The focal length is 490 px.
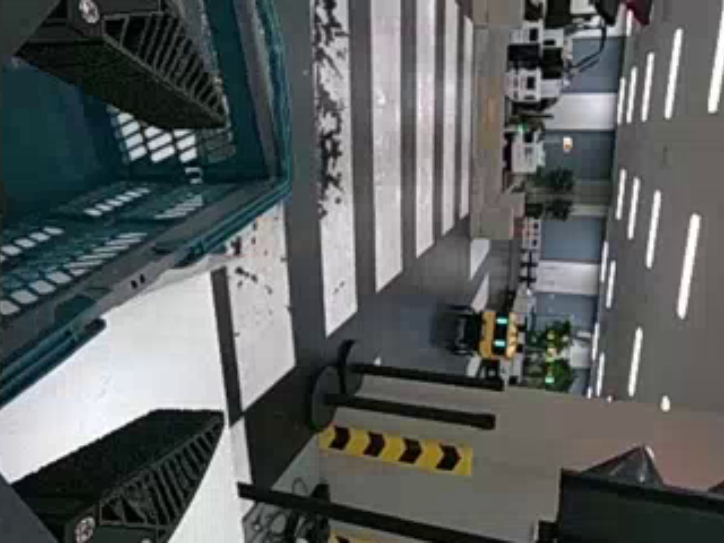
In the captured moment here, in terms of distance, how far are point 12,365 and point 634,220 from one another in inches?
412.91

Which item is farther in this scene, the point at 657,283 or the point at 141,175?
the point at 657,283

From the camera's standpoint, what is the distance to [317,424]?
247.4 centimetres

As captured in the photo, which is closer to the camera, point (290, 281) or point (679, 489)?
point (679, 489)

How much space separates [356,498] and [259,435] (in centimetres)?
84.1

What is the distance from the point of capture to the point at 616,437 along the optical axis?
2408 millimetres

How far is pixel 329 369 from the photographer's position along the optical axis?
8.360 feet

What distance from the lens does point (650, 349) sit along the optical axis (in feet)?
22.587

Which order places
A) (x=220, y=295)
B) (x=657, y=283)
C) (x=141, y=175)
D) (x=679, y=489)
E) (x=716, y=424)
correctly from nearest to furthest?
1. (x=141, y=175)
2. (x=679, y=489)
3. (x=220, y=295)
4. (x=716, y=424)
5. (x=657, y=283)

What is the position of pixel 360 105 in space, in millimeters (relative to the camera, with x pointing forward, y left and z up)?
(2731, 0, 925)

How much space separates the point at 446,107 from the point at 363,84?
2.099 m

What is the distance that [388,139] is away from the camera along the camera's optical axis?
10.445 feet

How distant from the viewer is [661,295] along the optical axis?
6.604 metres

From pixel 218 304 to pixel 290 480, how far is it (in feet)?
3.484

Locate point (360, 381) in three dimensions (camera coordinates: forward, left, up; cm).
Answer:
(302.3, 0.0, -67.2)

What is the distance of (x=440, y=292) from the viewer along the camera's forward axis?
4.991 metres

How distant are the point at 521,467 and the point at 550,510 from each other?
0.791ft

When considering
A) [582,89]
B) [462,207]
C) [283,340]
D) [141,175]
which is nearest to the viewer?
[141,175]

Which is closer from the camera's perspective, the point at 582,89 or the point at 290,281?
the point at 290,281

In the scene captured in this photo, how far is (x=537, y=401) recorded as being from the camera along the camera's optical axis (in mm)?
2798

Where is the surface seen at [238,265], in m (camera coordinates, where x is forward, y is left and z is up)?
(1.835, 0.442, 0.021)

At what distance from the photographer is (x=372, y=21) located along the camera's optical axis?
279.0 centimetres

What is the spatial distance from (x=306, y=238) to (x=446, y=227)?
9.775ft
